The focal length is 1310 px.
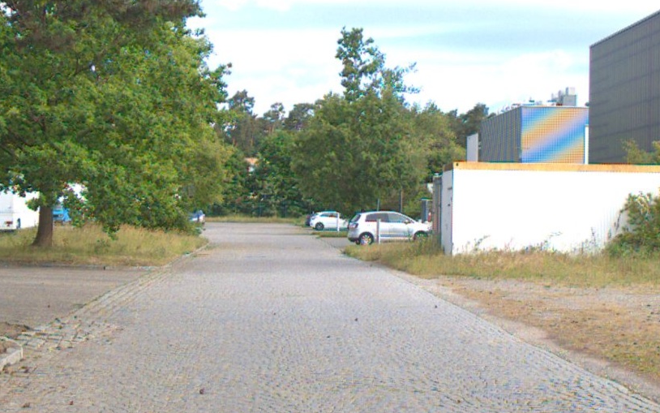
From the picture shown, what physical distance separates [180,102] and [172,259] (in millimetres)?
5409

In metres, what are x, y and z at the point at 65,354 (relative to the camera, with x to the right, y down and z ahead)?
(-2.92, 1.55, 14.35)

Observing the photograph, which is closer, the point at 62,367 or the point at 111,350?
the point at 62,367

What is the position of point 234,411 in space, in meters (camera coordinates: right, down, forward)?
(-0.73, 1.50, 9.99)

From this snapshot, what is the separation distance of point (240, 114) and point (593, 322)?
768 inches

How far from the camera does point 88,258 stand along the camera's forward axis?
116 ft

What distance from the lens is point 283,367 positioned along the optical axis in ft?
42.5

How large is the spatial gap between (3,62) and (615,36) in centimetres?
4107

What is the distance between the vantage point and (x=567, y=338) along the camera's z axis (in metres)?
16.4

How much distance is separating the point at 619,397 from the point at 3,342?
21.2 feet

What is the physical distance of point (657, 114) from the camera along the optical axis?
60.9 m

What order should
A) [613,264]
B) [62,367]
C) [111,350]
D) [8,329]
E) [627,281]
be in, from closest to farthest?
1. [62,367]
2. [111,350]
3. [8,329]
4. [627,281]
5. [613,264]

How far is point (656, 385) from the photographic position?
1190 centimetres

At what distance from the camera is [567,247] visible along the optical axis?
3621cm

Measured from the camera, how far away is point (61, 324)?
16.9 meters

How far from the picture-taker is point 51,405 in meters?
10.4

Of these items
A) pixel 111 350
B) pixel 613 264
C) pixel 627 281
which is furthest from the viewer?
pixel 613 264

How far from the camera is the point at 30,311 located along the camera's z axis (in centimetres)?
1896

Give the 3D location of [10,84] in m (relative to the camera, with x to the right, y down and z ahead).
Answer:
(-8.20, -2.98, 33.40)

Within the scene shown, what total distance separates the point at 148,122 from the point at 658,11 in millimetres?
33506

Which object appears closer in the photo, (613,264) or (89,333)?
(89,333)

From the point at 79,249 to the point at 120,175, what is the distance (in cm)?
446

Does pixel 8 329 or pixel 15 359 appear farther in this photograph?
pixel 8 329
